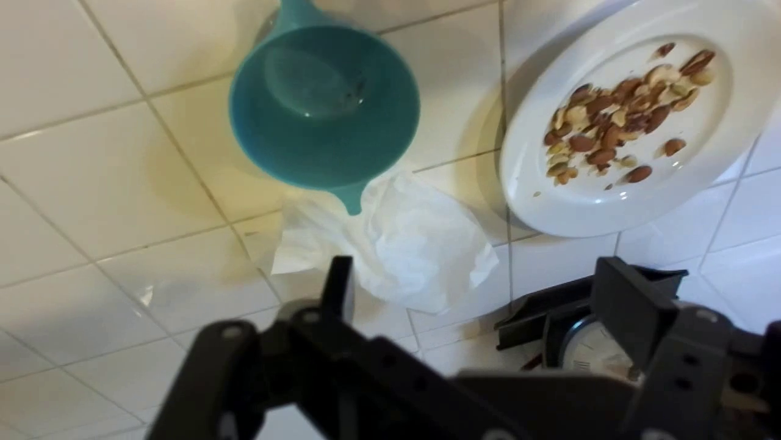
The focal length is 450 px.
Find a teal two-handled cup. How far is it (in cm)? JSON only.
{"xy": [323, 109], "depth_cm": 29.1}
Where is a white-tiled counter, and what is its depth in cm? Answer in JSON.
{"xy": [97, 177], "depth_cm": 30.0}
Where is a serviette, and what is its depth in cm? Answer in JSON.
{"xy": [421, 251], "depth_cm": 36.9}
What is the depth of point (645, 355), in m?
0.129
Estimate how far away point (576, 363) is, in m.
0.450
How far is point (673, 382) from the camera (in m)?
0.084
